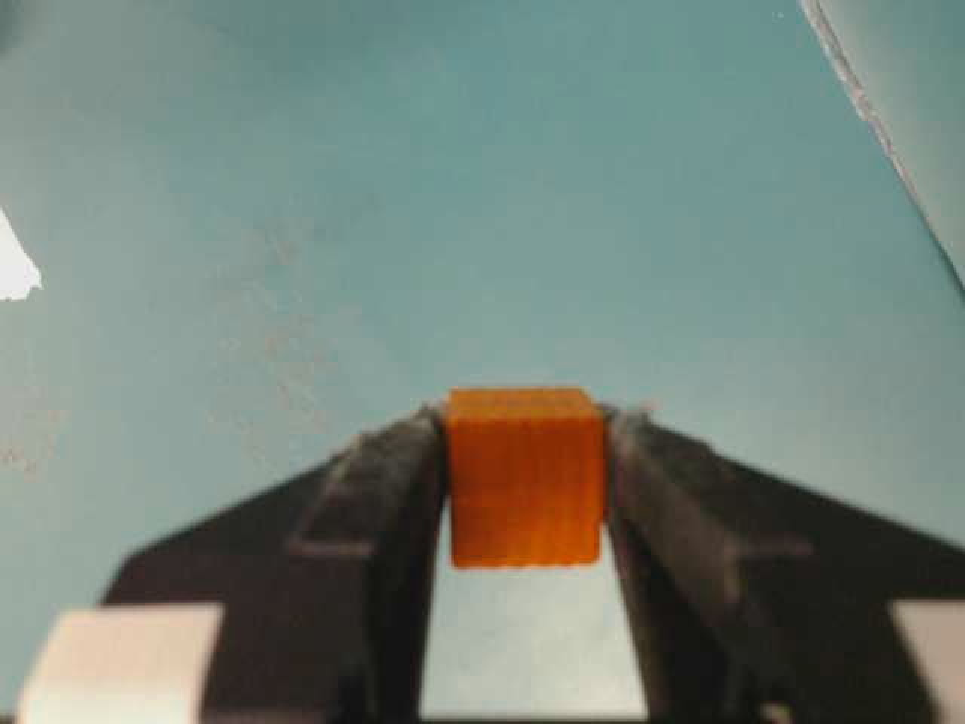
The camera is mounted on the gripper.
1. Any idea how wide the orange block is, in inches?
0.9
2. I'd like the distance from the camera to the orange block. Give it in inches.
5.5
